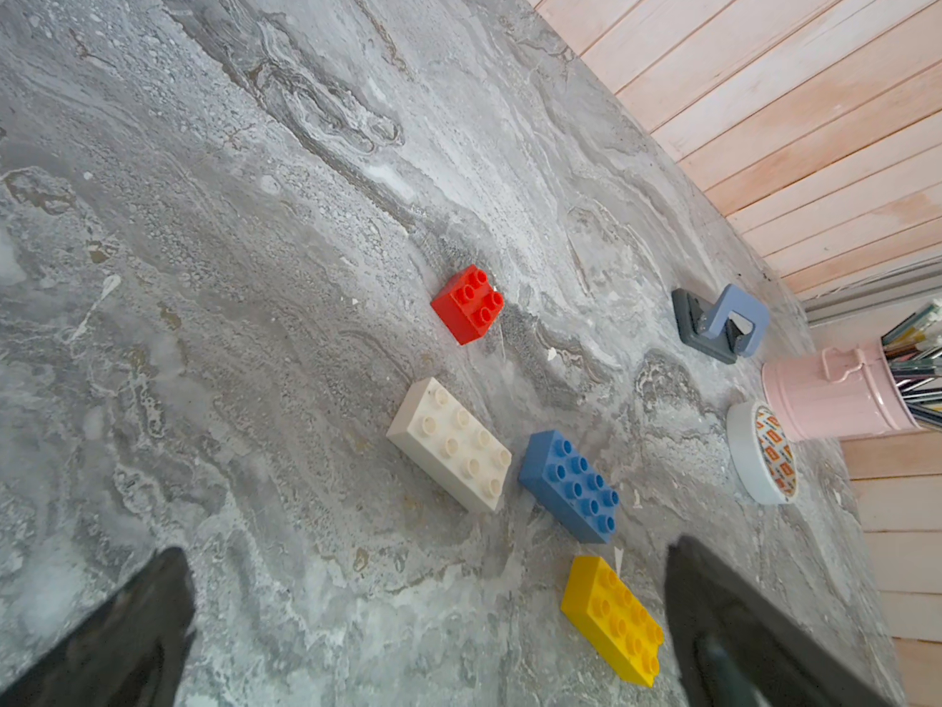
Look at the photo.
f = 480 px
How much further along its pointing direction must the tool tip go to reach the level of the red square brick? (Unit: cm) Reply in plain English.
Around 18.5 centimetres to go.
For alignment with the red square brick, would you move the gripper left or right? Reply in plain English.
Right.
